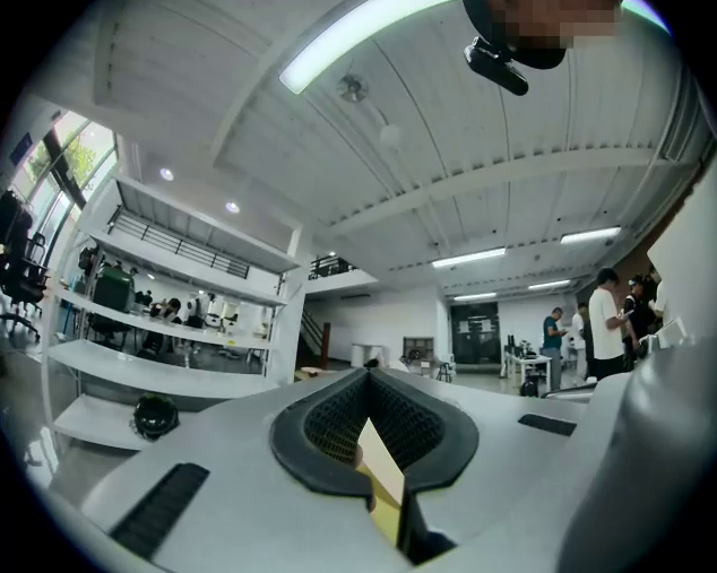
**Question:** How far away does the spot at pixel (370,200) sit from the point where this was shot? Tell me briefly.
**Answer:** It's about 7.2 ft away.

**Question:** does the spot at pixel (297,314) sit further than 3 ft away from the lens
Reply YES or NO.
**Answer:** YES

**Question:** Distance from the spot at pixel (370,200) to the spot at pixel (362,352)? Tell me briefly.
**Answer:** Estimated: 14.0 ft.

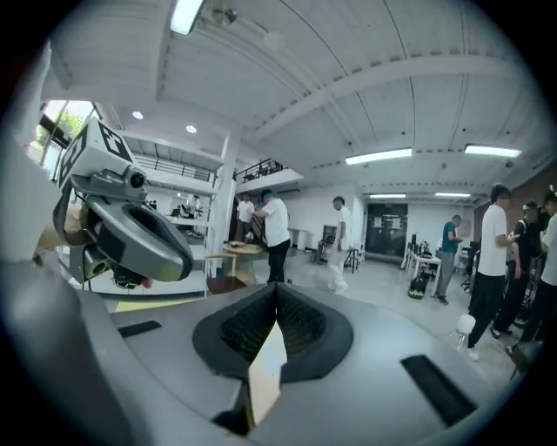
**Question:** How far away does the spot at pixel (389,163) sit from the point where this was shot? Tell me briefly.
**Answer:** It's about 8.2 ft away.

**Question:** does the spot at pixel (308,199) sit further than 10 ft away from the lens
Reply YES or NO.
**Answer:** YES

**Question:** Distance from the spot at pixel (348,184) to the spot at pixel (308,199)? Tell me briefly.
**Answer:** Estimated: 5.4 ft.

